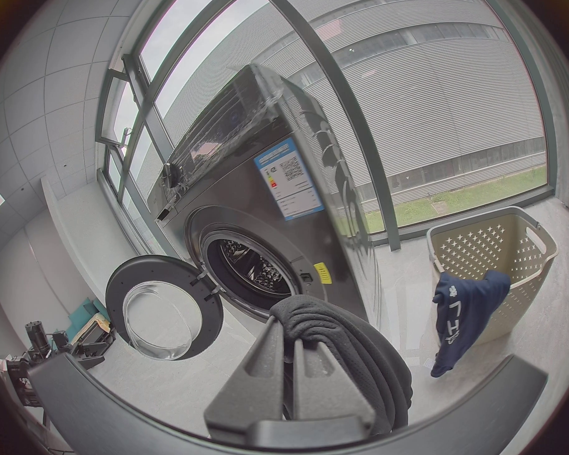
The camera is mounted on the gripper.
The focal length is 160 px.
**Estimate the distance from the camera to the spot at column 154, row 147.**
127.4 centimetres

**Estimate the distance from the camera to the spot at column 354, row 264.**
26.9 centimetres

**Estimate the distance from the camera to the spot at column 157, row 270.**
44.1 centimetres

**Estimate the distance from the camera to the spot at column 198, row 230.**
41.7 centimetres

